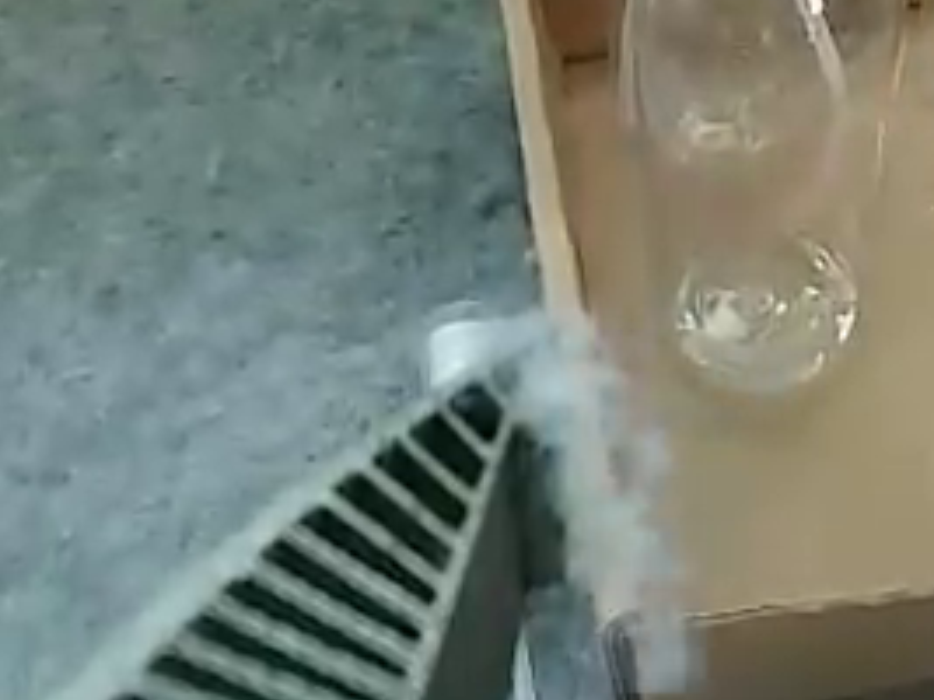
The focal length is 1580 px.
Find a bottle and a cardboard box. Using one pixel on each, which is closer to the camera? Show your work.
Bottle: at (771, 8), depth ≈ 22.7 cm
Cardboard box: at (925, 519), depth ≈ 26.8 cm
Comparison: 22.7 < 26.8
Answer: bottle
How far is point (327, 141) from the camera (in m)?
0.336
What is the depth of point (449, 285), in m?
0.309
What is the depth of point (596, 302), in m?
0.301
